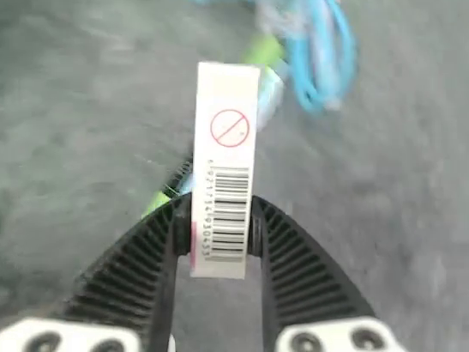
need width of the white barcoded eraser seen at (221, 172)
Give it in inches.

0.7 inches

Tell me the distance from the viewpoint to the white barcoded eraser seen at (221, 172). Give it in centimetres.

11.6 centimetres

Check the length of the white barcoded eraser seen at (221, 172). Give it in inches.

2.6 inches

